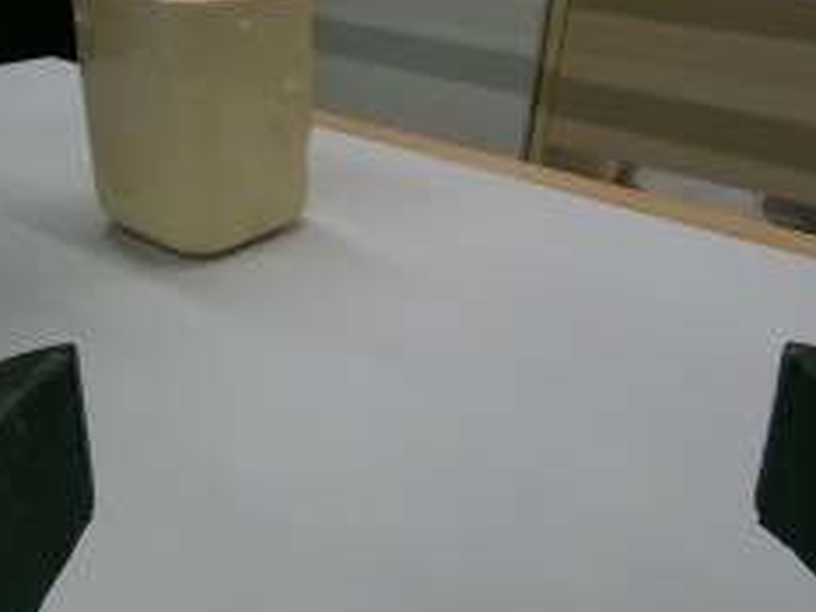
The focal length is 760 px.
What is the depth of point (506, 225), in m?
0.39
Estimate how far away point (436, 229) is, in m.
0.38
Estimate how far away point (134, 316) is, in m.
0.29
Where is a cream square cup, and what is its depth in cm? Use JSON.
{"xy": [194, 54], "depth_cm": 28.9}
